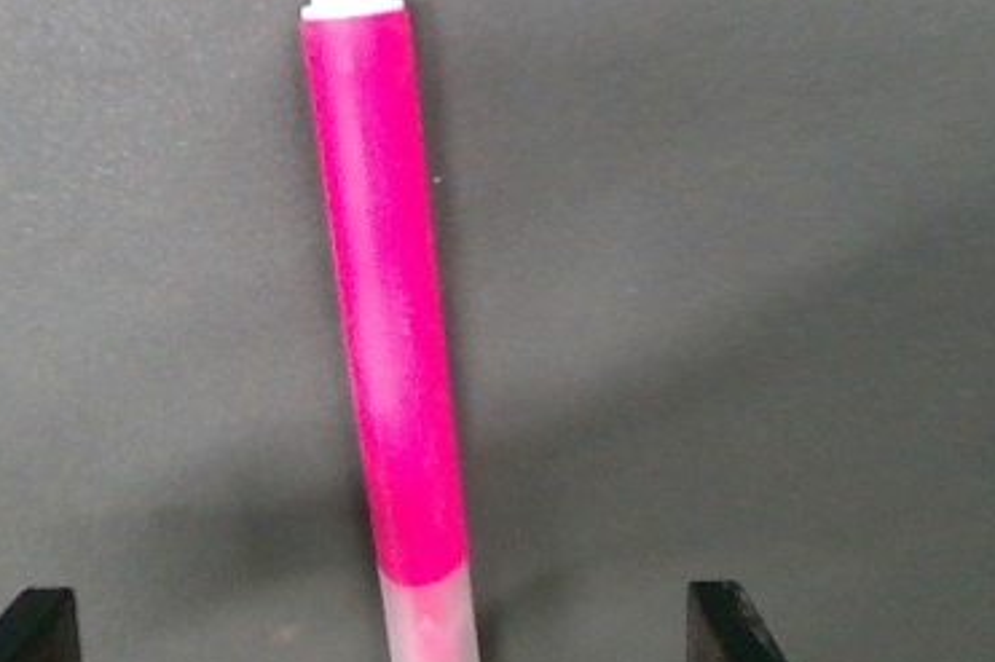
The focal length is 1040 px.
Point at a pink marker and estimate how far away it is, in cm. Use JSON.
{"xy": [358, 49], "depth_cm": 14.8}
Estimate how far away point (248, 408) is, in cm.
17.7
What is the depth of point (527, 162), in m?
0.169
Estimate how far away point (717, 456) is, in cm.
18.4
